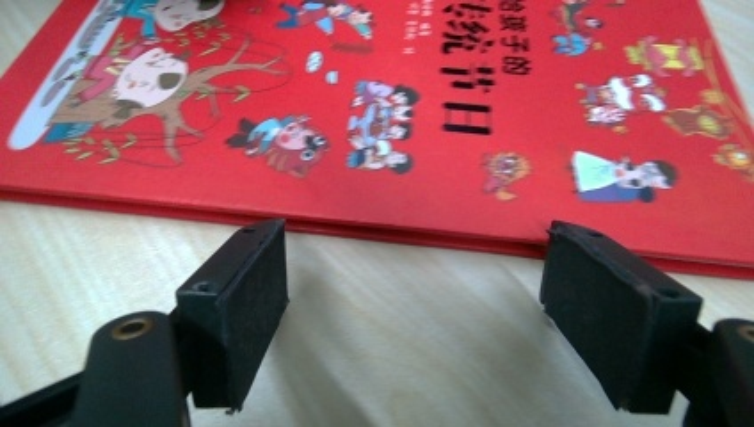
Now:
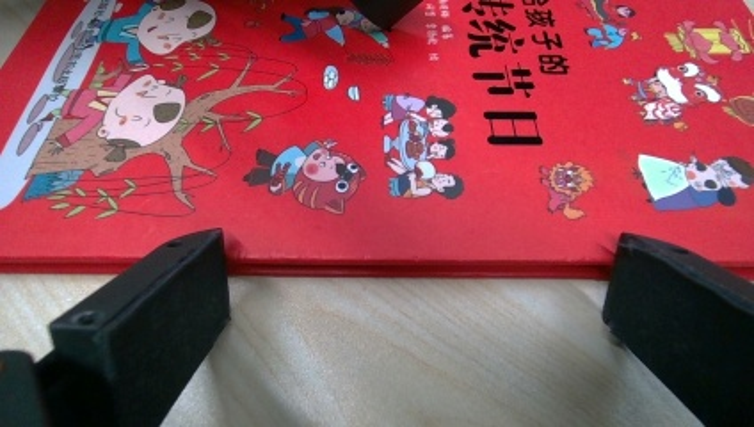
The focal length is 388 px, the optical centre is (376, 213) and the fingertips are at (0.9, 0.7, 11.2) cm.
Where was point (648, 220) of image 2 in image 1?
[572, 207]
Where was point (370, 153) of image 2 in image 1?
[337, 130]
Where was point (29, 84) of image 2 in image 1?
[58, 48]
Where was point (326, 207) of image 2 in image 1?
[291, 171]
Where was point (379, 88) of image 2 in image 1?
[355, 74]
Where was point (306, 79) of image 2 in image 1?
[293, 61]
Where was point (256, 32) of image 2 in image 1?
[256, 18]
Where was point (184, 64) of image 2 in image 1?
[190, 41]
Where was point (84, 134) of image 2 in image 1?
[98, 93]
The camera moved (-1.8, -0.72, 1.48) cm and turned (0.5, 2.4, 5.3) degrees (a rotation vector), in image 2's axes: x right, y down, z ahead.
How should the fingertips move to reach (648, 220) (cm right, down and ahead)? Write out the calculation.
Same point in image 1: (572, 207)
Lens distortion: small
With the camera's turn undone = (572, 207) rotated by (-0.5, -2.4, -5.3) degrees = (551, 193)
Shift in x = 551 - 648 = -97 px
Pixels from centre = 551 - 376 = 175 px
Depth = (focal length * move right - pixels from centre * move ahead) / shift = (388 * (-1.8) - 175 * 1.48) / (-97) = (-698.4 - 259) / (-97) = -957.4 / (-97) = 9.9 cm
Right of the camera = (x - centre x) * depth / focal length = (648 - 376) * 9.9 / 388 = 6.9 cm
Down from the camera = (y - centre y) * depth / focal length = (220 - 213) * 9.9 / 388 = 0.2 cm
Offset = (right, down, depth) - fingertips = (6.9, 0.2, 9.9) - (0.9, 0.7, 11.2) = (6.0, -0.5, -1.3) cm
Is that point where the fingertips would close? no
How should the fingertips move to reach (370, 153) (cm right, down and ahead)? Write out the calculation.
Same point in image 1: (337, 130)
Lens distortion: small
With the camera's turn undone = (337, 130) rotated by (-0.5, -2.4, -5.3) degrees = (313, 138)
Shift in x = 313 - 370 = -57 px
Pixels from centre = 313 - 376 = -63 px
Depth = (focal length * move right - pixels from centre * move ahead) / shift = (388 * (-1.8) - (-63) * 1.48) / (-57) = (-698.4 - (-93.24)) / (-57) = -605.16 / (-57) = 10.6 cm
Right of the camera = (x - centre x) * depth / focal length = (370 - 376) * 10.6 / 388 = -0.2 cm
Down from the camera = (y - centre y) * depth / focal length = (153 - 213) * 10.6 / 388 = -1.6 cm
Offset = (right, down, depth) - fingertips = (-0.2, -1.6, 10.6) - (0.9, 0.7, 11.2) = (-1.1, -2.3, -0.6) cm
Is that point where the fingertips would close? no
